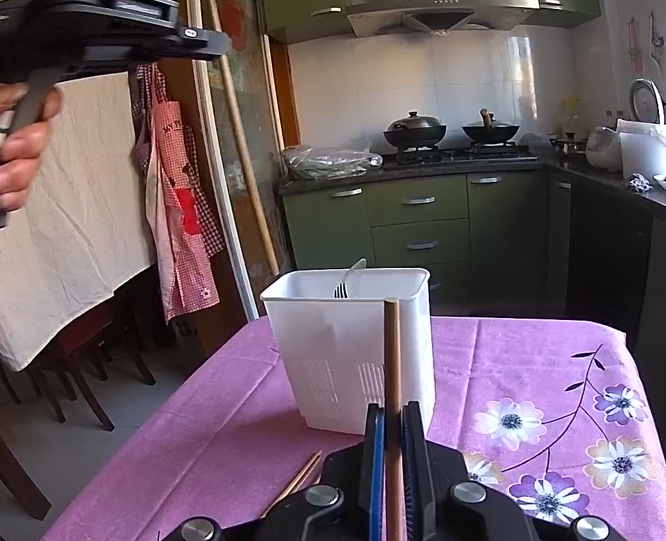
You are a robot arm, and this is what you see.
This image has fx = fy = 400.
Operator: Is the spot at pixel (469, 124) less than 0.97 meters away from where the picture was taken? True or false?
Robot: false
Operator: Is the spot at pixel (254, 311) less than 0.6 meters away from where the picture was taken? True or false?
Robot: false
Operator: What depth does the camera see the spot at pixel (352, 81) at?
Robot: around 2.14 meters
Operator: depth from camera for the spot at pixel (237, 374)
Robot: around 0.53 meters
